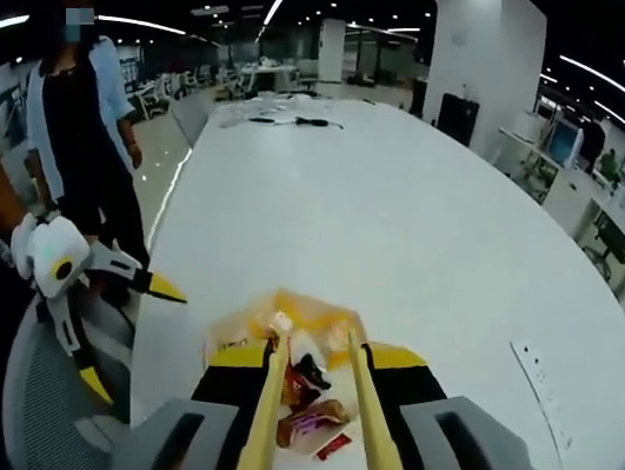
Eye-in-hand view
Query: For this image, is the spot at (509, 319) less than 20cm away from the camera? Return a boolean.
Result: False
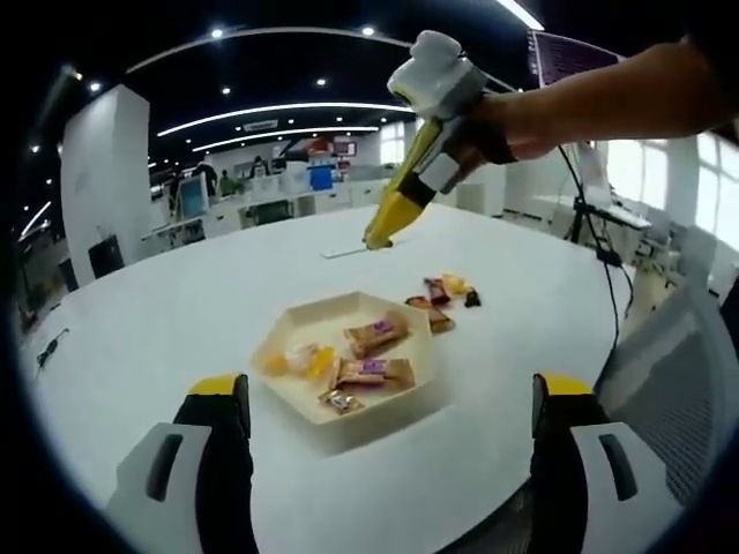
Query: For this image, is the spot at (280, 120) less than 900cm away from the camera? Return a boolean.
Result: True
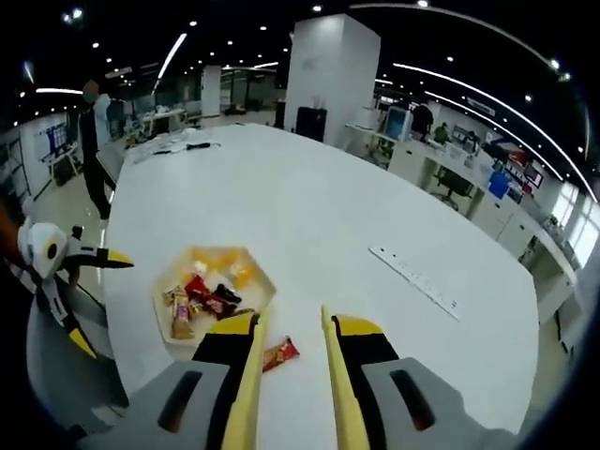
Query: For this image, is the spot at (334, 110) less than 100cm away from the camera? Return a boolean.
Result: False
